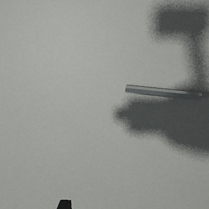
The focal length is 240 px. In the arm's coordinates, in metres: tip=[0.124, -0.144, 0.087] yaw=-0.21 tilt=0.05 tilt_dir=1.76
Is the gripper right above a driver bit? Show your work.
Driver bit: pixel (163, 93)
Where the gripper would land: (131, 107)
Offset right in the image ~ 0.034 m
Offset up in the image ~ 0.018 m
Image right, in the arm's axes = (cos(yaw), sin(yaw)) = (cos(-0.21), sin(-0.21)) = (0.978, -0.208)
Image up, in the arm's axes = (-sin(yaw), cos(yaw)) = (0.208, 0.978)
Move = offset right * image right + offset up * image up = 0.034 * (0.978, -0.208) + 0.018 * (0.208, 0.978) = (0.037, 0.011) m
Goal = tip + move = (0.124, -0.144) + (0.037, 0.011) = (0.161, -0.133) m
Length of the move = sqrt(0.037**2 + 0.011**2) = 0.039 m
Lined up (within 0.02 m)? 0.039 >= 0.02, so no
